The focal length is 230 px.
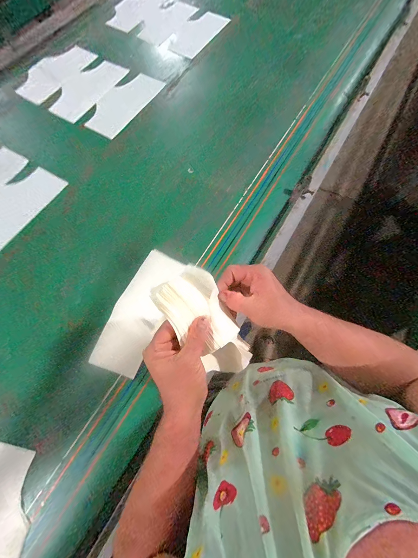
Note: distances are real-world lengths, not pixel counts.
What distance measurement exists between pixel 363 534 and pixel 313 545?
0.128 ft

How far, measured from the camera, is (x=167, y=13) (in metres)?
1.113

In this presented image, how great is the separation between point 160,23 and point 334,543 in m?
1.726

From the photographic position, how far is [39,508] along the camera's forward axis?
1.557 feet

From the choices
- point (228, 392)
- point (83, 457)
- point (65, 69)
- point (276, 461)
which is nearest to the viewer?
point (276, 461)

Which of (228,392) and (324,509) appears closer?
(324,509)

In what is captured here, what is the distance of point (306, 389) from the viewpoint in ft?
1.165

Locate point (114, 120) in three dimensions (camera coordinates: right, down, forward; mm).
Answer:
(-341, -572, 845)

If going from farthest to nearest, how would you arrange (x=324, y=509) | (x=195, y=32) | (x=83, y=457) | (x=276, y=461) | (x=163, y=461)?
(x=195, y=32)
(x=83, y=457)
(x=163, y=461)
(x=276, y=461)
(x=324, y=509)

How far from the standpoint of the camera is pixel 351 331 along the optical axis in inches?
13.77

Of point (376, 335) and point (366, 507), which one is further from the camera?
point (376, 335)

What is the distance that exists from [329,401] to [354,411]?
40 mm

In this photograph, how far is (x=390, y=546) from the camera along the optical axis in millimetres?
170

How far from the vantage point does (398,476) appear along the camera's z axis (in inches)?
8.02

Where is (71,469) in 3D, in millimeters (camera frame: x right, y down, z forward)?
(-296, 409, 503)

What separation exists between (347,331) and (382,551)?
0.232m

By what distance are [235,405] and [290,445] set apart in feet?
0.364

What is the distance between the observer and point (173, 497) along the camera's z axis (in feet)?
0.941

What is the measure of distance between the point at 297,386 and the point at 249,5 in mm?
1580

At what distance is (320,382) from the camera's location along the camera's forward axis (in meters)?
0.360

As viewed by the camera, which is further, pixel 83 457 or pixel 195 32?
pixel 195 32

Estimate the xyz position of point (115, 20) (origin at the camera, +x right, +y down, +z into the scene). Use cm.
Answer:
(-44.0, -120.9, 109.5)

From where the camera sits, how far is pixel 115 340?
57.2 centimetres
